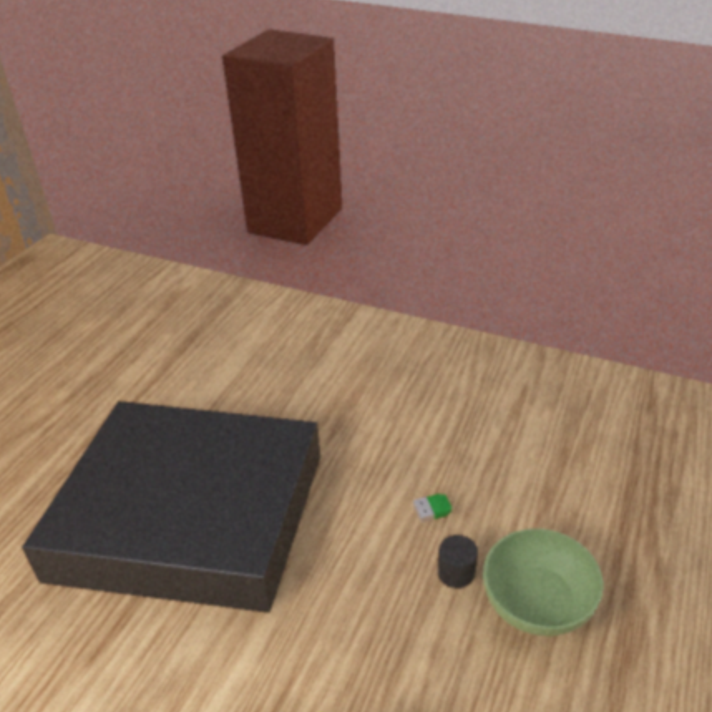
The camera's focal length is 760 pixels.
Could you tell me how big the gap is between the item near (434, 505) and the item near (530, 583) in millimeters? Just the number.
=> 62
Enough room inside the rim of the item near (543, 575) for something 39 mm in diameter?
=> Yep
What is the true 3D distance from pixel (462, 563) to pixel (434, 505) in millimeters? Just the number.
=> 78
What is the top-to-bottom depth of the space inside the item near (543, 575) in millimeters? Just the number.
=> 26
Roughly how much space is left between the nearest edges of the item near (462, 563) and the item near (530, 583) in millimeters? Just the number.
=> 7
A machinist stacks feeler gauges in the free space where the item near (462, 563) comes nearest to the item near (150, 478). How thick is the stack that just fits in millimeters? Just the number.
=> 120
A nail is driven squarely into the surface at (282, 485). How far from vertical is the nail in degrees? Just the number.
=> 1
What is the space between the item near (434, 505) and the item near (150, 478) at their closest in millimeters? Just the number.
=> 92
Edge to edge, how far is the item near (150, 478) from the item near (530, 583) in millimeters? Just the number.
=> 156
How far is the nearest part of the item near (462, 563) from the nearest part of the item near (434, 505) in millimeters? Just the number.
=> 39
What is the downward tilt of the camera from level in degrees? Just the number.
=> 38
